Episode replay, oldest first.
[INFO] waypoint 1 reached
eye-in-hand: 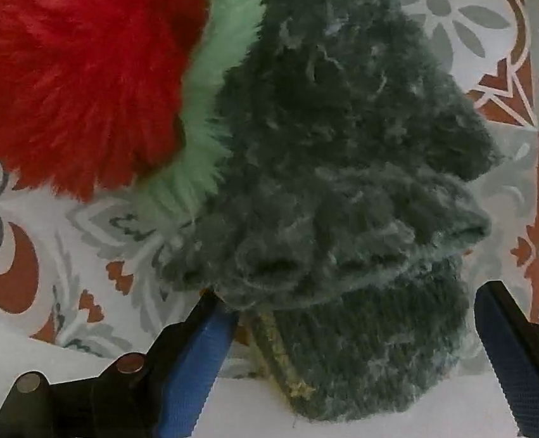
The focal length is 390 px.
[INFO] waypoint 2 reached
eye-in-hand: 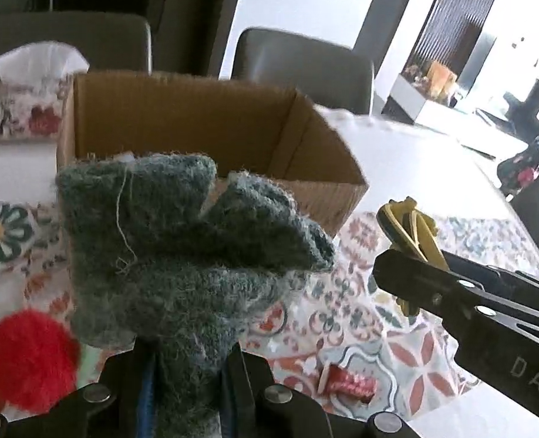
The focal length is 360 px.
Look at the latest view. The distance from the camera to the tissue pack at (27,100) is thirty-seven centimetres.
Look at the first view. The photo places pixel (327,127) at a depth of ten centimetres.
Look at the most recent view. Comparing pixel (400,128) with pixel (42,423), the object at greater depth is pixel (400,128).
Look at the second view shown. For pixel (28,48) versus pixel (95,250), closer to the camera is pixel (95,250).
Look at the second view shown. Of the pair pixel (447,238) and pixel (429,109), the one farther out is pixel (429,109).
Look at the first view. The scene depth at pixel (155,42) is eight centimetres.
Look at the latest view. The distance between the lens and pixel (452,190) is seventy centimetres.
